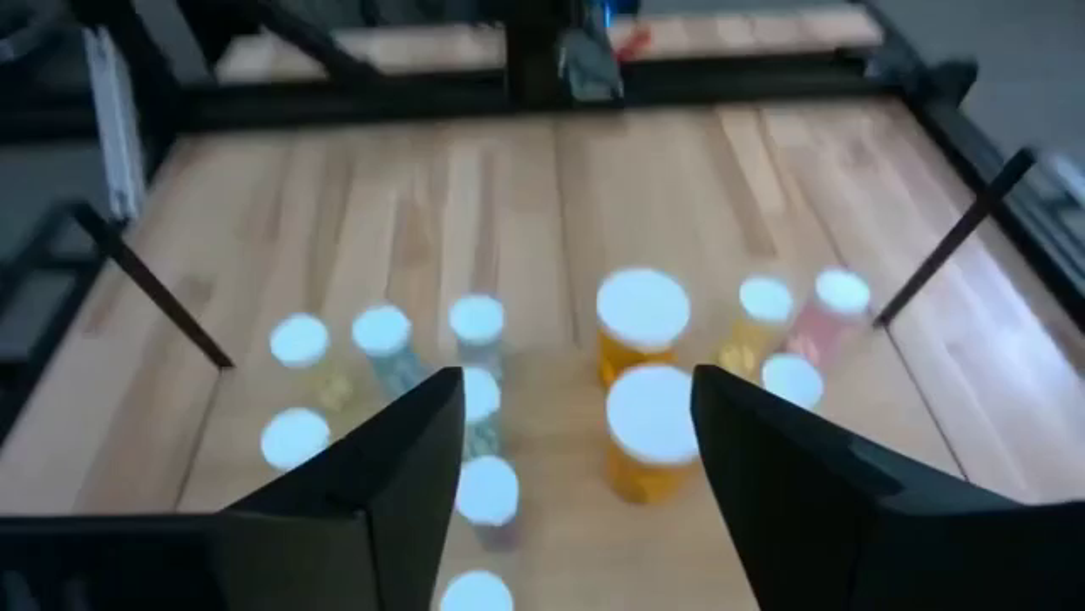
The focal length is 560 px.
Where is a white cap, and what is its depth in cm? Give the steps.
Pixel: (650, 416)
Edge pixels: (652, 365), (652, 464)
Apparent size = 464 - 365 = 99 px
Physical size ≈ 4.4 cm
Depth = focal length * physical size / apparent size = 560 * 4.4 / 99 = 24.9 cm
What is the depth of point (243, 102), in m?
0.55
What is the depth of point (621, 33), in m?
0.61
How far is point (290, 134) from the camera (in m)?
0.54
